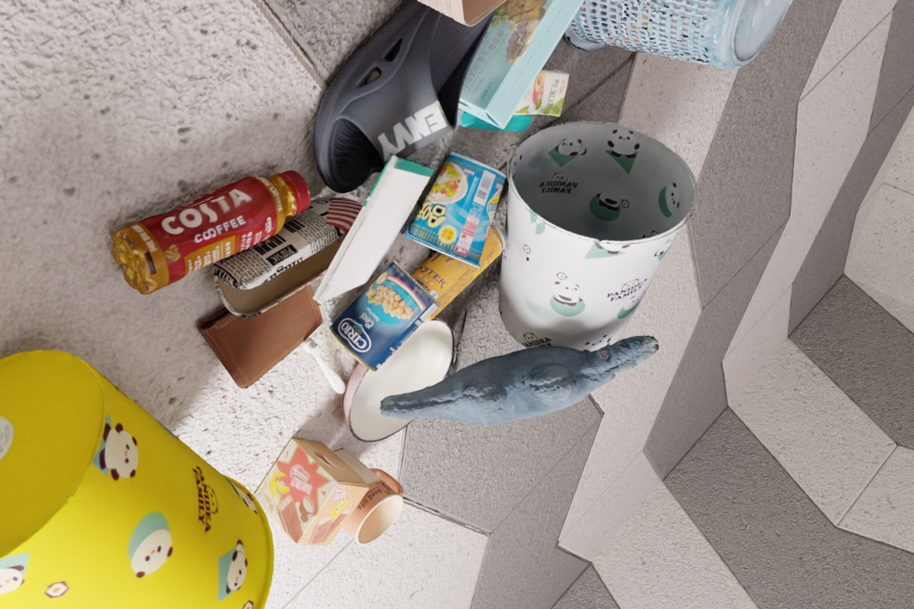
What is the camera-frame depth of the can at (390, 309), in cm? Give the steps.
Edges: (417, 282), (348, 351)
Actual size across the line of sight ≈ 11.2 cm
Size in pixels = √((417 - 348)² + (351 - 282)²) = 98 px
Focal length ≈ 790 px
Depth = focal length × actual size / size in pixels = 790 × 11.2 / 98 = 90.3 cm
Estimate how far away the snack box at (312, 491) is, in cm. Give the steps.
Edges: (336, 454), (283, 530)
Actual size across the line of sight ≈ 11.7 cm
Size in pixels = √((336 - 283)² + (530 - 454)²) = 93 px
Depth = focal length × actual size / size in pixels = 790 × 11.7 / 93 = 99.4 cm
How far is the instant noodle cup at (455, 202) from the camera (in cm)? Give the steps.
Edges: (477, 160), (439, 252)
Actual size across the line of sight ≈ 11.3 cm
Size in pixels = √((477 - 439)² + (252 - 160)²) = 100 px
Depth = focal length × actual size / size in pixels = 790 × 11.3 / 100 = 89.3 cm
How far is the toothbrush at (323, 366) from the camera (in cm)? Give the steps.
Edges: (305, 339), (343, 393)
Actual size across the line of sight ≈ 7.7 cm
Size in pixels = √((343 - 305)² + (393 - 339)²) = 66 px
Depth = focal length × actual size / size in pixels = 790 × 7.7 / 66 = 92.2 cm
